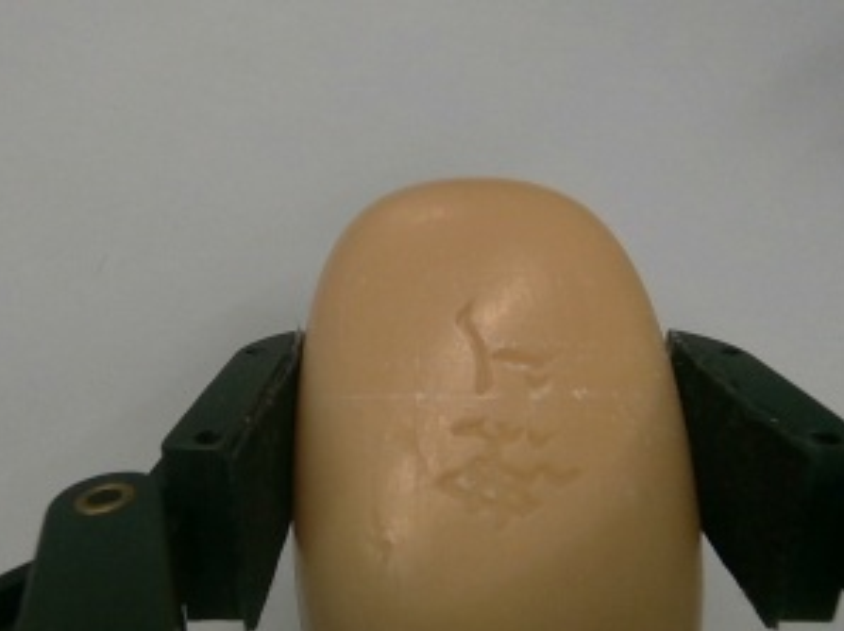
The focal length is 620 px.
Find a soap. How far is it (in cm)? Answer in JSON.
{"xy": [497, 513], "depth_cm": 6.8}
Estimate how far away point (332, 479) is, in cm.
7.4
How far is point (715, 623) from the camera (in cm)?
14.0
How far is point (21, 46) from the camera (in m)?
0.252
